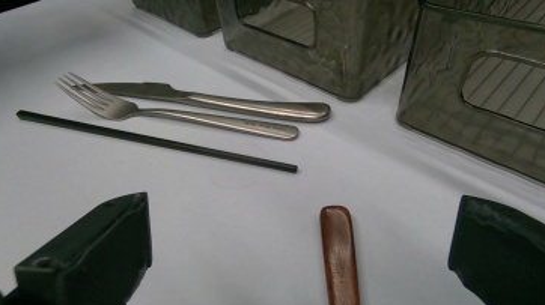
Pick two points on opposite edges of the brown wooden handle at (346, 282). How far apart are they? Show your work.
True span ≈ 1.4 cm
Edge pixels: (326, 285), (358, 281)
Span in the image = sqrt((358 - 326)^2 + (285 - 281)^2) = 32 px
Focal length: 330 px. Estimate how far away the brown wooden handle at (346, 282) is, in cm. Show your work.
Distance from the camera = focal length * true span / span in the image = 330 * 1.4 / 32 = 14.4 cm
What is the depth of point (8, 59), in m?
0.349
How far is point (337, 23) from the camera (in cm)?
20.1
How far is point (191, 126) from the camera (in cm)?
23.8
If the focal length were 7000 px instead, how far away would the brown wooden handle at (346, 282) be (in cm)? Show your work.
Distance from the camera = focal length * true span / span in the image = 7000 * 1.4 / 32 = 306.2 cm
